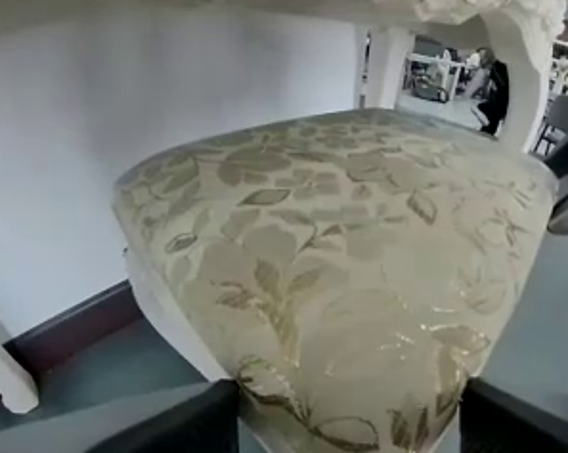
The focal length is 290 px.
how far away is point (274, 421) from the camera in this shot Approx. 7.3 cm.
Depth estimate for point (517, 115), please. Approx. 40.1 cm.
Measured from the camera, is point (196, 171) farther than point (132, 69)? No.
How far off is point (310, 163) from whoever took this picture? Approx. 14.0 cm.
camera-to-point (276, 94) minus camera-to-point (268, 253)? Approx. 47.3 cm.
